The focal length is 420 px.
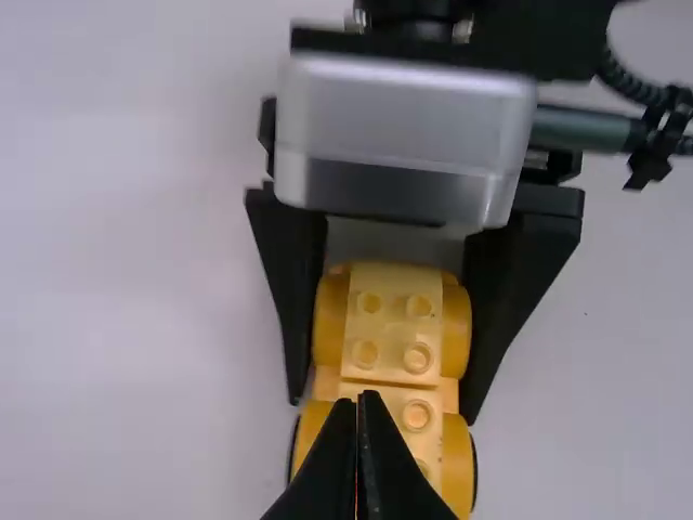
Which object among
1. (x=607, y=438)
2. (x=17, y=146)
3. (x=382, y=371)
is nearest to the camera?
(x=382, y=371)

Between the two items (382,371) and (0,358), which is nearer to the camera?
(382,371)

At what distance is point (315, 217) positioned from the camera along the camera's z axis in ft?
0.437

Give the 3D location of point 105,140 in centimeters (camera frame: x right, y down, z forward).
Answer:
(-14.3, -7.1, 23.9)

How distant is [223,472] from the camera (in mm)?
162

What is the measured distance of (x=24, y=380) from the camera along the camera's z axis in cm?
17.9

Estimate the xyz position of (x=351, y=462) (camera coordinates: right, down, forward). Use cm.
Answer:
(-0.1, 3.1, 6.6)

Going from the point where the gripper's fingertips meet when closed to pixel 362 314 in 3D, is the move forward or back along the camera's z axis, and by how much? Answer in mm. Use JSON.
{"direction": "forward", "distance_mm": 51}

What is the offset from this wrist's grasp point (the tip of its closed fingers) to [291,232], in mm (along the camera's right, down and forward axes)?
(-20, -44, 36)

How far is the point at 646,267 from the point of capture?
0.643 feet

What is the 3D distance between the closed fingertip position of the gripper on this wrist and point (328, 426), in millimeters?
21

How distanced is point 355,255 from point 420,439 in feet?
0.309

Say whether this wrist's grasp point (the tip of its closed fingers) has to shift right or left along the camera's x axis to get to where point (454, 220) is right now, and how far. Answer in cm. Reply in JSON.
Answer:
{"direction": "right", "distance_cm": 1.8}

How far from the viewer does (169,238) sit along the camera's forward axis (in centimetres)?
20.9

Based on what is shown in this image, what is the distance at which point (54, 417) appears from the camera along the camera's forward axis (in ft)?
0.565

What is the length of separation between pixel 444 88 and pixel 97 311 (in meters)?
0.188

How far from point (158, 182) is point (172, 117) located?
0.047 meters

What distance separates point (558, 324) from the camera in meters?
0.185

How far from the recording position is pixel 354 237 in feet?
0.676

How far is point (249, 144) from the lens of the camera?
0.770 feet

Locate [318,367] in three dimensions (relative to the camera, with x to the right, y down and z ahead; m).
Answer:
(-0.014, 0.038, 0.155)

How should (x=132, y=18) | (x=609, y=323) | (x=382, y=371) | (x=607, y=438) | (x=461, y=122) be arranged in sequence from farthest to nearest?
(x=132, y=18)
(x=609, y=323)
(x=607, y=438)
(x=382, y=371)
(x=461, y=122)

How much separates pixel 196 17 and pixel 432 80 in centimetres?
28.4

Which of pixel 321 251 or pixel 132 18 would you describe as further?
pixel 132 18

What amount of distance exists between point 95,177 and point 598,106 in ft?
0.933

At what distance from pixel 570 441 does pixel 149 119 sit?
268 mm

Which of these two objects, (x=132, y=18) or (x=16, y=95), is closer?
(x=16, y=95)
